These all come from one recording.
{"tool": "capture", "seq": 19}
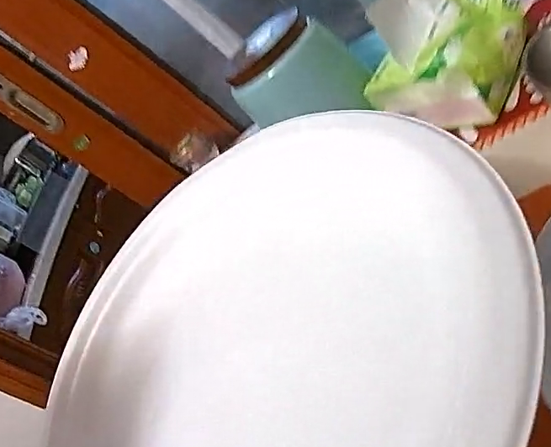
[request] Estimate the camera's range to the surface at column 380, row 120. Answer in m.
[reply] Its depth is about 0.164 metres.
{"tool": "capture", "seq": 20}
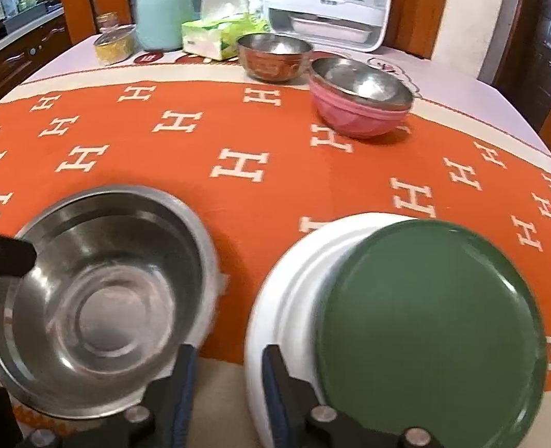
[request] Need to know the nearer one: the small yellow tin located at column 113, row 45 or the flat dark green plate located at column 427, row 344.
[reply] Going with the flat dark green plate.
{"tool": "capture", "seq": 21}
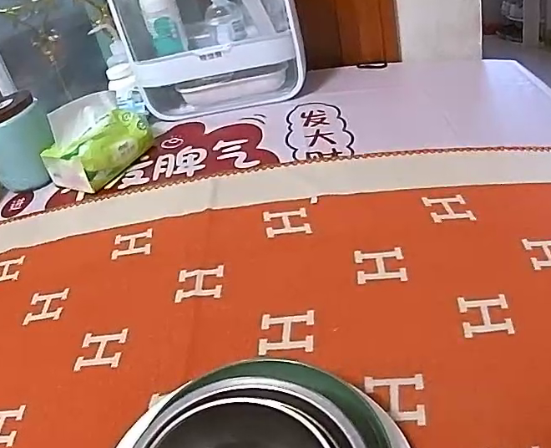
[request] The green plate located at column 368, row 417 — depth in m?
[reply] 0.298 metres or so.
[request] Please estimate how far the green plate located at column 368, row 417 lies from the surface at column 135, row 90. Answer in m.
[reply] Estimated: 0.662 metres.
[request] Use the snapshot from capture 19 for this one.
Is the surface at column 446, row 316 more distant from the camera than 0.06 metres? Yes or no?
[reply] Yes
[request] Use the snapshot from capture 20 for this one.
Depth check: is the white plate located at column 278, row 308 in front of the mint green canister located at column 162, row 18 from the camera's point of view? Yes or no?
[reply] Yes
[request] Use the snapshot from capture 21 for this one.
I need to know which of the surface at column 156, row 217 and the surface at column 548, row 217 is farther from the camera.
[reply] The surface at column 156, row 217, it's more distant.
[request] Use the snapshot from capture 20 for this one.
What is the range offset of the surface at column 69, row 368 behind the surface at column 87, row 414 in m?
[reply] Roughly 0.040 metres.
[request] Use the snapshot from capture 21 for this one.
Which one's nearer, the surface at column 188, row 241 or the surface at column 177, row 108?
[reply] The surface at column 188, row 241 is the nearer one.
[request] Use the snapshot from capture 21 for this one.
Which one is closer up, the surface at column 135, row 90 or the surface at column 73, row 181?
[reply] That's the surface at column 73, row 181.
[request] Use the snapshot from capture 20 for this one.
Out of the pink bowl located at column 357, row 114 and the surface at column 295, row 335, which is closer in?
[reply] It looks like the surface at column 295, row 335 is nearer.
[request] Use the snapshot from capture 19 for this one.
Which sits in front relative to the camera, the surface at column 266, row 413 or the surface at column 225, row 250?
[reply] The nearer one is the surface at column 266, row 413.
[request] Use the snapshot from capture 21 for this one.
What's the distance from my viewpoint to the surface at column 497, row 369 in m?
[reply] About 0.368 metres.
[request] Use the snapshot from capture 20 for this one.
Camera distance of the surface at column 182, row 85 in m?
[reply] Approximately 0.409 metres.
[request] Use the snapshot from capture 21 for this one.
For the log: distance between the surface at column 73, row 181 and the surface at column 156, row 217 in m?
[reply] Best guess: 0.167 metres.
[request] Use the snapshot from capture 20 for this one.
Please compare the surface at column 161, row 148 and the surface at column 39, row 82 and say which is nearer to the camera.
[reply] Pretty sure it's the surface at column 161, row 148.
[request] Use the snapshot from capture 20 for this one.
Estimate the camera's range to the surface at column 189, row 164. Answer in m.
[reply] Looks like 0.292 metres.
